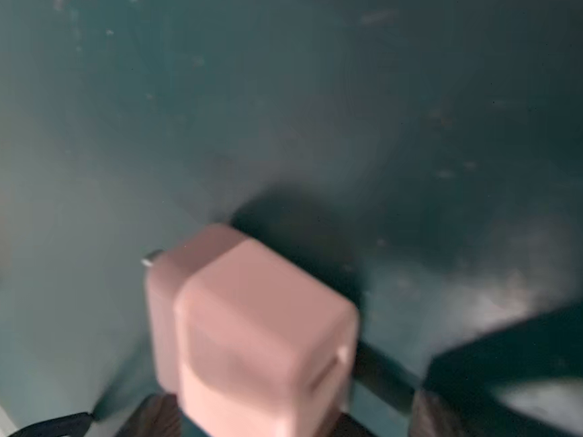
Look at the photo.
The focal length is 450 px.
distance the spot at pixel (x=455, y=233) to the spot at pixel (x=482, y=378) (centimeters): 2.9
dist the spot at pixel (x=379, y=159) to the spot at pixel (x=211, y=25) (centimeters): 5.0
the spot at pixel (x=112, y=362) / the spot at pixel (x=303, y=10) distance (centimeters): 18.8
